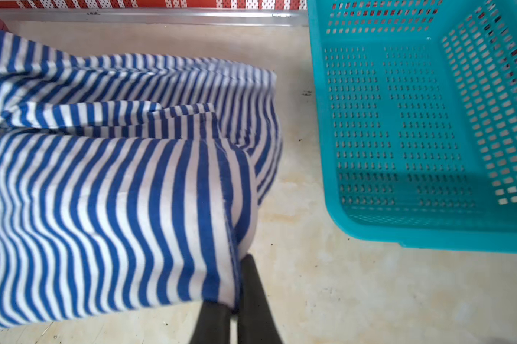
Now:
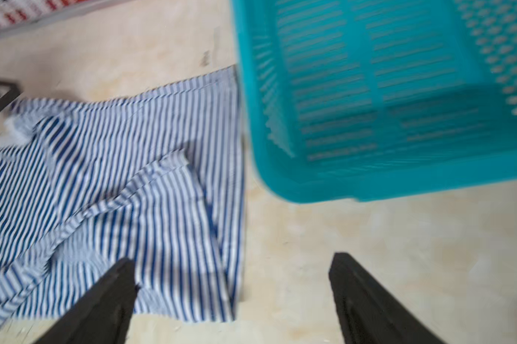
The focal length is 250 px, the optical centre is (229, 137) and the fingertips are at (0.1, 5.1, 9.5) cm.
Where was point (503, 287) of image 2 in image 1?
[477, 330]
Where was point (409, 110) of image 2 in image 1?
[423, 181]
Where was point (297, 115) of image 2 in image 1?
[337, 163]
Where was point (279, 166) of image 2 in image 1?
[341, 204]
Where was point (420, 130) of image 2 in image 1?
[429, 198]
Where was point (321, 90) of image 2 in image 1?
[357, 148]
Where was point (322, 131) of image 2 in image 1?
[354, 180]
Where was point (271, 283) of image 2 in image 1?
[300, 297]
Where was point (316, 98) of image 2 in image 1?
[353, 153]
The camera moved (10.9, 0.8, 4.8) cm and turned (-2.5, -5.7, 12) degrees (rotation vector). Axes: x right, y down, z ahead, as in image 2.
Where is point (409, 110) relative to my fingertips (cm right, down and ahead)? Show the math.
Same point in image 1: (423, 181)
Lens distortion: small
Corrected for the turn = (423, 181) rotated by (2.5, 5.7, -12) degrees = (470, 126)
Parallax in x = 470 - 409 = 61 px
Pixels from centre = 470 - 229 = 241 px
Depth = (focal length × move right - pixels from centre × move ahead) / parallax = (250 × 10.9 - 241 × 4.8) / 61 = (2725 - 1156.8) / 61 = 1568.2 / 61 = 25.7 cm
Right of the camera ≈ 18.6 cm
Down from the camera ≈ -2.5 cm
Offset = (right, down, depth) - fingertips = (18.6, -2.5, 25.7) - (0.1, 5.1, 9.5) = (18.5, -7.6, 16.2) cm
Between the fingers? no
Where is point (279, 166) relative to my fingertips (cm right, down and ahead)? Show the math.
Same point in image 1: (341, 204)
Lens distortion: small
Corrected for the turn = (341, 204) rotated by (2.5, 5.7, -12) degrees = (382, 167)
Parallax in x = 382 - 279 = 103 px
Pixels from centre = 382 - 229 = 153 px
Depth = (focal length × move right - pixels from centre × move ahead) / parallax = (250 × 10.9 - 153 × 4.8) / 103 = (2725 - 734.4) / 103 = 1990.6 / 103 = 19.3 cm
Right of the camera = (x - centre x) × depth / focal length = (279 - 229) × 19.3 / 250 = 3.9 cm
Down from the camera = (y - centre y) × depth / focal length = (166 - 137) × 19.3 / 250 = 2.2 cm
Offset = (right, down, depth) - fingertips = (3.9, 2.2, 19.3) - (0.1, 5.1, 9.5) = (3.8, -2.9, 9.8) cm
Between the fingers? no
